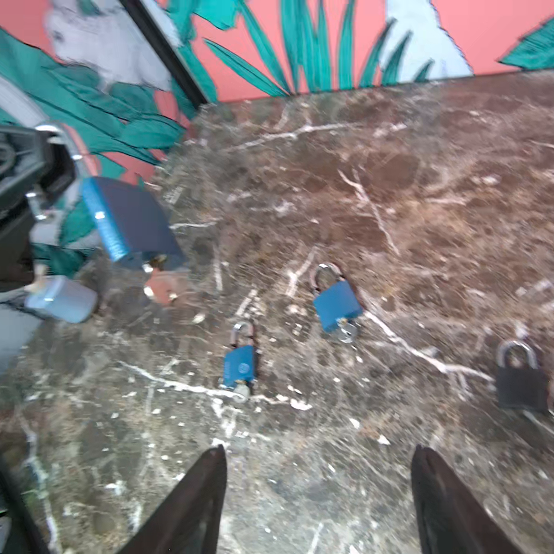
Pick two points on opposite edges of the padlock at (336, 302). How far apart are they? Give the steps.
True size ≈ 4.4 cm
Edges: (317, 312), (355, 293)
Size in the image = √((355 - 317)² + (312 - 293)²) = 42 px
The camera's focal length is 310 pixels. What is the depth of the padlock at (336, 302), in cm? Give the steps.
Distance = focal length × true size / size in the image = 310 × 4.4 / 42 = 32.5 cm
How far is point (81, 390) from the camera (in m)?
0.44
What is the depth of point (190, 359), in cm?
38.9
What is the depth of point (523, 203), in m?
0.31
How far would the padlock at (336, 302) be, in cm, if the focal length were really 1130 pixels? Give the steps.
Distance = focal length × true size / size in the image = 1130 × 4.4 / 42 = 118.4 cm
